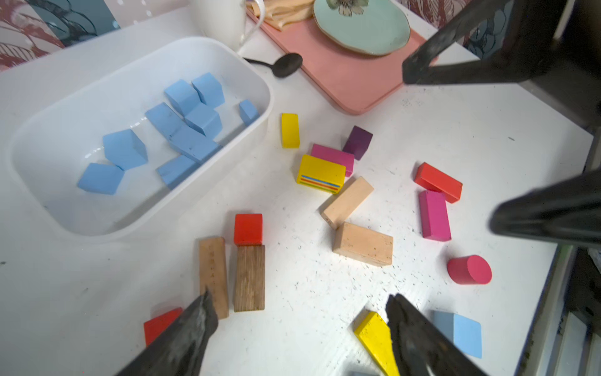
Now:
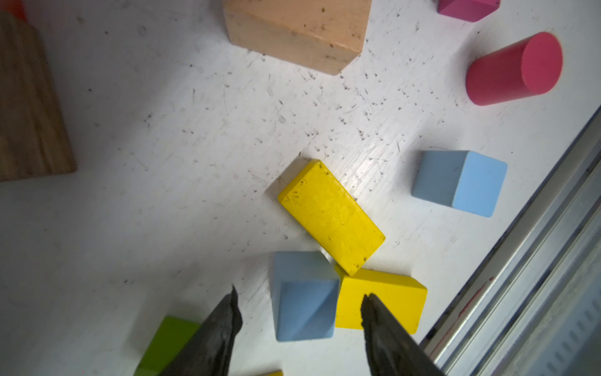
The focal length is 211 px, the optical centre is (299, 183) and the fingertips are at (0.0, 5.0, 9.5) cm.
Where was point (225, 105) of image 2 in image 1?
[329, 279]
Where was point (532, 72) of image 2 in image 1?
[476, 274]
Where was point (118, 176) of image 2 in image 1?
[280, 313]
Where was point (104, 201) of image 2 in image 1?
[272, 326]
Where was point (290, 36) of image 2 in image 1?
[361, 256]
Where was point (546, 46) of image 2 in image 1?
[478, 262]
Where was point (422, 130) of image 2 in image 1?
[429, 297]
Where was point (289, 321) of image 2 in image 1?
out of view
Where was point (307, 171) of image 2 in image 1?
[370, 318]
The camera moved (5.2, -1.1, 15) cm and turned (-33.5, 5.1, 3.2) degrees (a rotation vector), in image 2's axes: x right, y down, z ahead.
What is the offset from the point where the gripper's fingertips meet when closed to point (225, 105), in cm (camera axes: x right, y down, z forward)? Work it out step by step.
Same point in image 1: (329, 279)
Lens distortion: small
Corrected for the turn = (329, 279) rotated by (33.5, -5.1, -3.2) degrees = (309, 148)
Disparity in x = 309 − 225 = 84 px
Pixels from centre = 309 − 299 = 10 px
Depth = (focal length × move right − pixels from centre × move ahead) / disparity = (211 × 5.2 − 10 × 15) / 84 = (1097.2 − 150) / 84 = 947.2 / 84 = 11.3 cm
Right of the camera ≈ -3.9 cm
Down from the camera ≈ -3.9 cm
From the fingertips = (right, down, depth) − fingertips = (-3.9, -3.9, 11.3) − (0.0, 5.0, 9.5) = (-3.9, -8.9, 1.8) cm
If I closed now, would that point be between the fingertips? no
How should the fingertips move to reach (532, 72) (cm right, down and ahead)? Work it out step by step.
Same point in image 1: (476, 274)
Lens distortion: small
Corrected for the turn = (476, 274) rotated by (33.5, -5.1, -3.2) degrees = (439, 135)
Disparity in x = 439 − 532 = -93 px
Pixels from centre = 439 − 299 = 140 px
Depth = (focal length × move right − pixels from centre × move ahead) / disparity = (211 × 5.2 − 140 × 15) / (-93) = (1097.2 − 2100) / (-93) = -1002.8 / (-93) = 10.8 cm
Right of the camera ≈ 12.0 cm
Down from the camera ≈ -5.4 cm
From the fingertips = (right, down, depth) − fingertips = (12.0, -5.4, 10.8) − (0.0, 5.0, 9.5) = (12.0, -10.4, 1.3) cm
If I closed now, would that point be between the fingertips? no
